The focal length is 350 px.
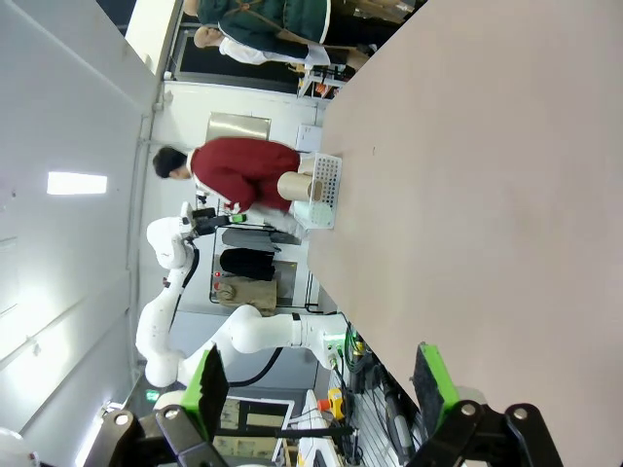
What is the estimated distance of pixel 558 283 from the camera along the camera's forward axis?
8.99 inches

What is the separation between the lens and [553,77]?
9.06 inches

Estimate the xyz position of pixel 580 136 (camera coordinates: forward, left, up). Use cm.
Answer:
(20.8, -20.6, 8.4)

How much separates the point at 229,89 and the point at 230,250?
1998 millimetres

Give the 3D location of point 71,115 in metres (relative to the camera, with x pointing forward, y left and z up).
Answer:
(1.997, 1.739, 0.935)

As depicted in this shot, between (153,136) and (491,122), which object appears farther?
(153,136)

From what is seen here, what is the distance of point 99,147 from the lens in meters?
2.598

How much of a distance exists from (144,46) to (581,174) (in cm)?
455.9

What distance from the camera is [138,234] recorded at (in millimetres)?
3829

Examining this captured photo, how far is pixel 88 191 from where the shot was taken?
98.65 inches

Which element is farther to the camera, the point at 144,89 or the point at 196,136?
the point at 196,136

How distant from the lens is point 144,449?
0.092 metres

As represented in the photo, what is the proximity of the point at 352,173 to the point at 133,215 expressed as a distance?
3598 mm

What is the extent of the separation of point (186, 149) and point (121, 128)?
1031 mm

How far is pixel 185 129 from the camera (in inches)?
154.57

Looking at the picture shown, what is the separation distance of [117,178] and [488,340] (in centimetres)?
361.2

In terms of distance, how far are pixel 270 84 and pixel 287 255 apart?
85.96 inches

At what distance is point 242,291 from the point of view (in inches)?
162.31

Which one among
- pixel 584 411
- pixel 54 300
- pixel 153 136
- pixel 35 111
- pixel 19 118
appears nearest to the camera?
pixel 584 411

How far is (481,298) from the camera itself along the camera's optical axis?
32.6 centimetres

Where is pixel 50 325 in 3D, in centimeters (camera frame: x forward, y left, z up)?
(195.7, 185.7, -56.5)

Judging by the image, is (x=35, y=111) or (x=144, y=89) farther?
(x=144, y=89)

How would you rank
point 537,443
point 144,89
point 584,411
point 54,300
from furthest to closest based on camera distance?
1. point 144,89
2. point 54,300
3. point 584,411
4. point 537,443
